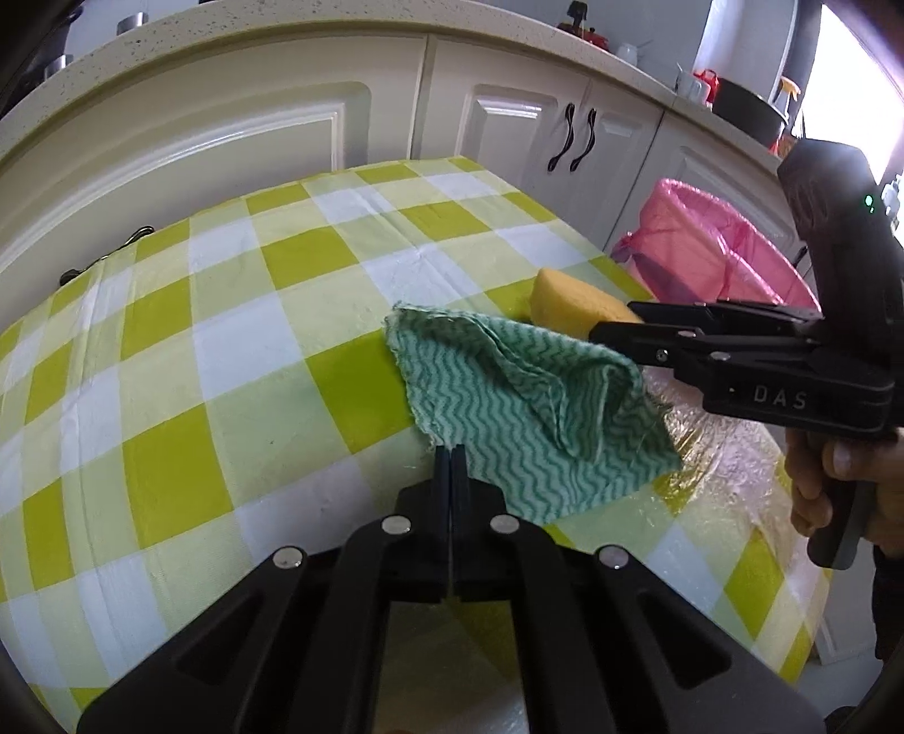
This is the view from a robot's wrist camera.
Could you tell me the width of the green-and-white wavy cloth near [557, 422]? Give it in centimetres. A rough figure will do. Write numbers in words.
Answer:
nine centimetres
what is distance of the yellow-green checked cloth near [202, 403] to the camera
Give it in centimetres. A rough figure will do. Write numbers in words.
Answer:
fourteen centimetres
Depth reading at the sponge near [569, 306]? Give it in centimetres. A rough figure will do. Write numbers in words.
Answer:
sixteen centimetres
